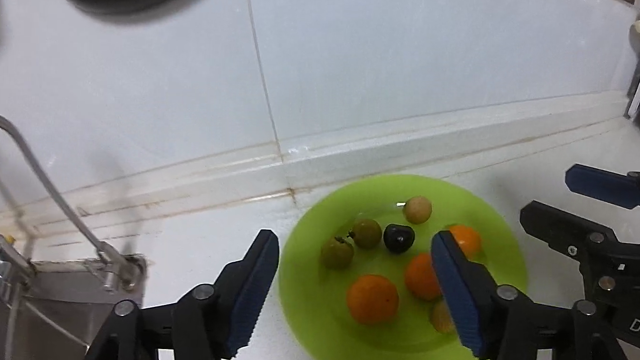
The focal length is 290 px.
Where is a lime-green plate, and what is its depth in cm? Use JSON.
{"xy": [399, 355], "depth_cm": 18.0}
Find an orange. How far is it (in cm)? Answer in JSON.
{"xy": [372, 298], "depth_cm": 19.3}
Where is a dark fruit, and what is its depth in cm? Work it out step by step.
Position in the image: (399, 237)
Endpoints: (396, 253), (400, 224)
Apparent size = sqrt((400 - 396)^2 + (253 - 224)^2) = 29 px
True size: about 2.6 cm
Distance from the camera = focal length * true size / apparent size = 290 * 2.6 / 29 = 26.0 cm
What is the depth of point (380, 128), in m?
0.324
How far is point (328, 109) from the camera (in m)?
0.293
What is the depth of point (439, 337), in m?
0.192
